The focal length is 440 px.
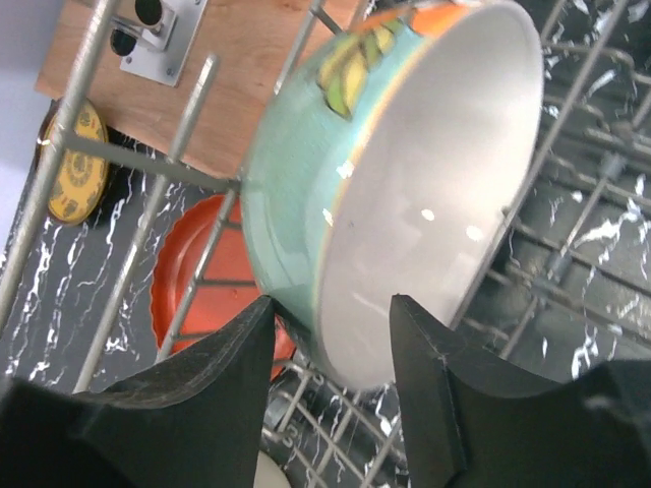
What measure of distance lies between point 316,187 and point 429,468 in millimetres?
73

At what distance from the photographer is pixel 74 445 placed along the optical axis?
1.67 inches

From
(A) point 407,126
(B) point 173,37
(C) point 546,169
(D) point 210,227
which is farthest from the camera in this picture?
(B) point 173,37

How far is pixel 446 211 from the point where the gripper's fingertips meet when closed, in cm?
9.7

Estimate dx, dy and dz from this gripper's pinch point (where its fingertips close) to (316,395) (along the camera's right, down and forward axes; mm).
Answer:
(-9, 97, 189)

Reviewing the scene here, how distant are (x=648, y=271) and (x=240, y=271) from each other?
0.295 metres

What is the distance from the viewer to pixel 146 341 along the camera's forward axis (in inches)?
17.47

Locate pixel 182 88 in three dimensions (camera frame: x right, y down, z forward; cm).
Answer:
(-14.1, -15.3, 44.0)

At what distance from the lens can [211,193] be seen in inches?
16.64

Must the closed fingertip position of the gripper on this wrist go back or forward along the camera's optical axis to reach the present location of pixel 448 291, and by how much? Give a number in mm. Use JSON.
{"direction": "forward", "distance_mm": 69}

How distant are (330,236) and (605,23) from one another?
0.266 m

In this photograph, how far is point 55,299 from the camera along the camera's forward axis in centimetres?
53.2

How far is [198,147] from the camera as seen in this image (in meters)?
0.420

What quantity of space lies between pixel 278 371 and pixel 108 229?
0.282m

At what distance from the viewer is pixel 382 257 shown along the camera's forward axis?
8.45 inches

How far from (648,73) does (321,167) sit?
0.811 feet

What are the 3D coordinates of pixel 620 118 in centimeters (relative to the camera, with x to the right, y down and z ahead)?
(17.8, -7.6, 25.8)

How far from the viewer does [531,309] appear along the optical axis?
0.266 metres

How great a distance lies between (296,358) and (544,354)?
0.169m

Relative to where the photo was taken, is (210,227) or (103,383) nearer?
(210,227)

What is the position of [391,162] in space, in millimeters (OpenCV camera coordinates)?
(31, -39, 207)

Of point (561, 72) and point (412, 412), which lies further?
point (561, 72)

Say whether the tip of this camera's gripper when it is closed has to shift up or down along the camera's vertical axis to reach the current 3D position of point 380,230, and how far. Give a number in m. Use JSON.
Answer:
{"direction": "up", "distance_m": 0.027}

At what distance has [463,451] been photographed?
6.6cm

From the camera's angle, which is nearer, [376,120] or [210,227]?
[376,120]

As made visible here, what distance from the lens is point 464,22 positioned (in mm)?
124

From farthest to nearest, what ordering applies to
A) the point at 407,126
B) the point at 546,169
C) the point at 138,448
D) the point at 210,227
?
the point at 210,227 > the point at 546,169 > the point at 407,126 > the point at 138,448
